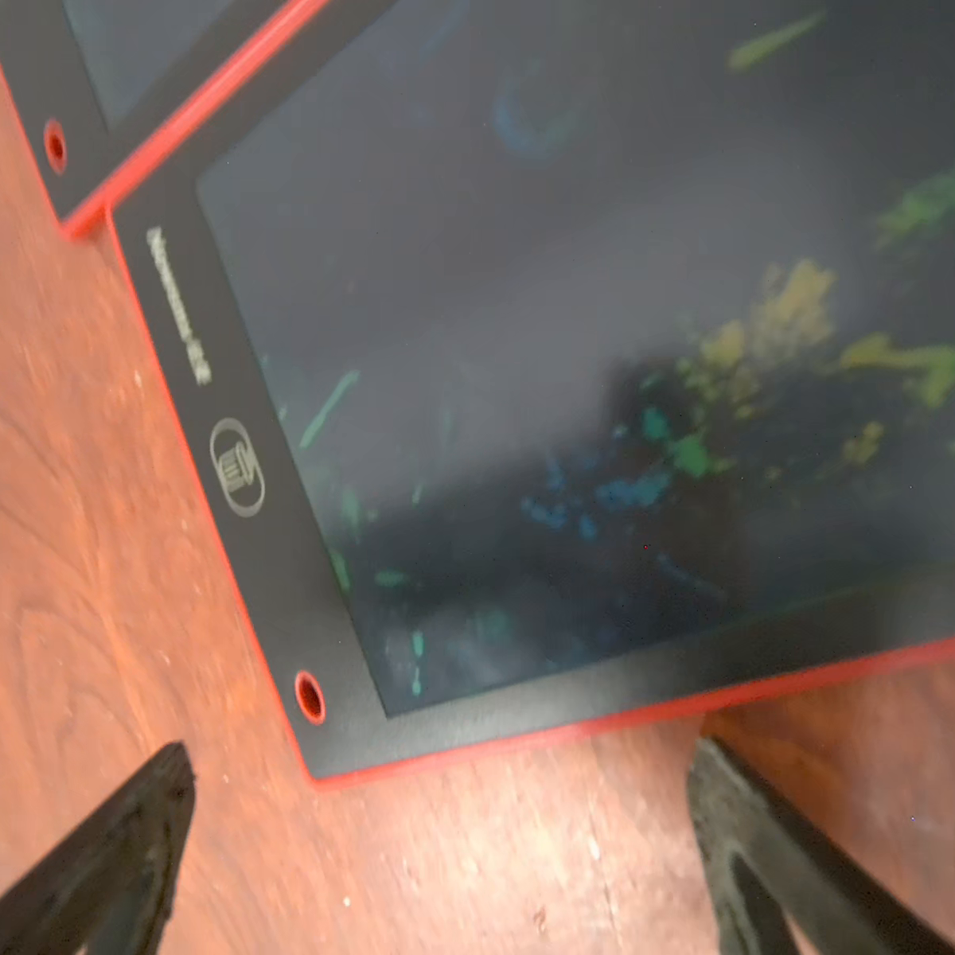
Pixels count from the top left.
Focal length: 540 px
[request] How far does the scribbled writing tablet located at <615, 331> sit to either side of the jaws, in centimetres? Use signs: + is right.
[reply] 2.8
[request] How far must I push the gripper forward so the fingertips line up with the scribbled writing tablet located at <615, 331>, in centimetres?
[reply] 3.0
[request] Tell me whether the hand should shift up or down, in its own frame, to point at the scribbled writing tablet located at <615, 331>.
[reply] up
